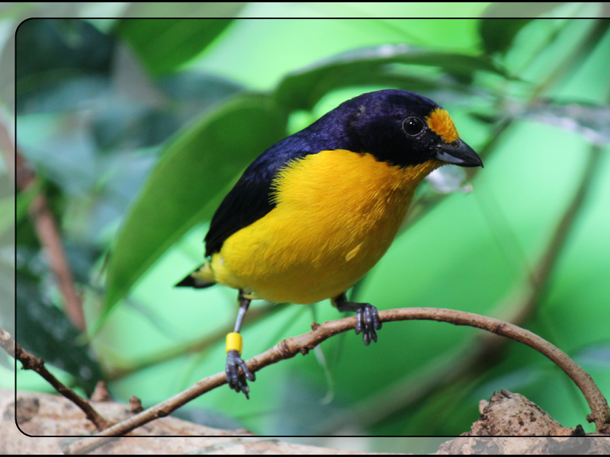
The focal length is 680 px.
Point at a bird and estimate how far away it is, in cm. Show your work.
Position in the image: (324, 208)
Edge pixels: (226, 338), (434, 103)
Size in pixels = √((434 − 226)² + (338 − 103)²) = 314 px
True size ≈ 9.1 cm
Depth = focal length × true size / size in pixels = 680 × 9.1 / 314 = 19.7 cm
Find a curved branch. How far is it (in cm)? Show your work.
Position in the image: (350, 323)
Edge pixels: (72, 449), (560, 349)
Size in pixels = √((560 − 72)² + (449 − 349)²) = 498 px
True size ≈ 15.0 cm
Depth = focal length × true size / size in pixels = 680 × 15.0 / 498 = 20.5 cm
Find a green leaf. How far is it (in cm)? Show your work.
Position in the image: (376, 71)
Edge pixels: (277, 87), (488, 60)
Size in pixels = √((488 − 277)² + (87 − 60)²) = 213 px
True size ≈ 7.1 cm
Depth = focal length × true size / size in pixels = 680 × 7.1 / 213 = 22.7 cm
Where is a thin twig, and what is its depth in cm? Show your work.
Position in the image: (191, 346)
Edge pixels: (106, 379), (286, 306)
Size in pixels = √((286 − 106)² + (379 − 306)²) = 194 px
True size ≈ 6.6 cm
Depth = focal length × true size / size in pixels = 680 × 6.6 / 194 = 23.1 cm
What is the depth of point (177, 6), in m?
0.232
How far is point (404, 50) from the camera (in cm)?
22.2
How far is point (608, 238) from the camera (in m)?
0.223
